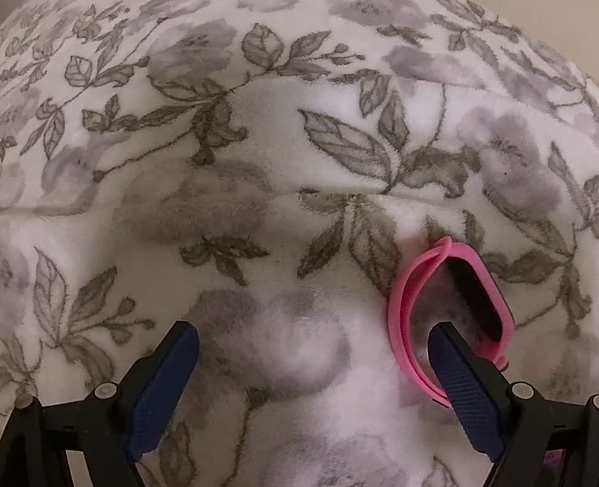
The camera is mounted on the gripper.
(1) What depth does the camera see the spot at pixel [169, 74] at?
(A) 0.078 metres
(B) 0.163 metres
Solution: (B) 0.163 metres
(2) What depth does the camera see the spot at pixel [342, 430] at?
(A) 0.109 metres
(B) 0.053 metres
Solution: (A) 0.109 metres
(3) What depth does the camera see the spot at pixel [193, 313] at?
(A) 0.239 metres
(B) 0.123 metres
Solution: (B) 0.123 metres
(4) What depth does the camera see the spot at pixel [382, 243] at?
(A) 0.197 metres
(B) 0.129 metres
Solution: (B) 0.129 metres
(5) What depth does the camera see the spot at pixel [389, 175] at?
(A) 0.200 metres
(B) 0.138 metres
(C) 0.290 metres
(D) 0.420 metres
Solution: (B) 0.138 metres
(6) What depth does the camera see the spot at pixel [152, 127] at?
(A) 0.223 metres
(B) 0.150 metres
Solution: (B) 0.150 metres
